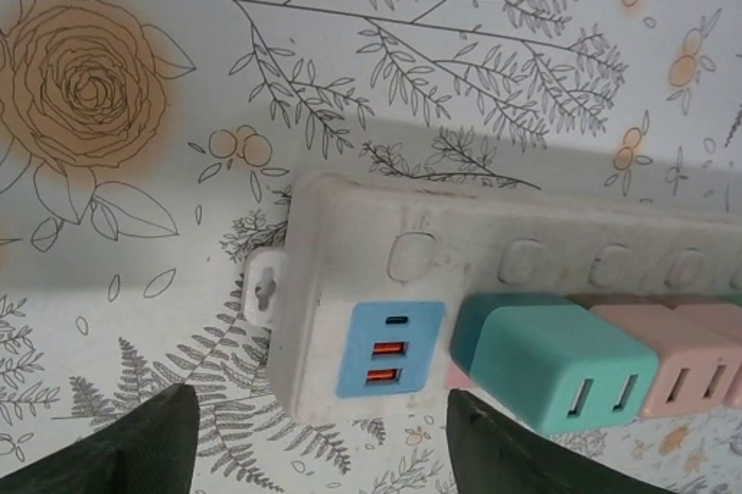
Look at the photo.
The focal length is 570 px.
[request] Suppose you stand behind the camera facing the same way. Which shoulder, left or right, is the plug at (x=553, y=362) closer to? Format: JSON
[reply] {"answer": "right"}
[request] Counting objects from the left edge of the photo, would the plug be counted before the blue USB outlet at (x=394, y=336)? Format: JSON
[reply] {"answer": "no"}
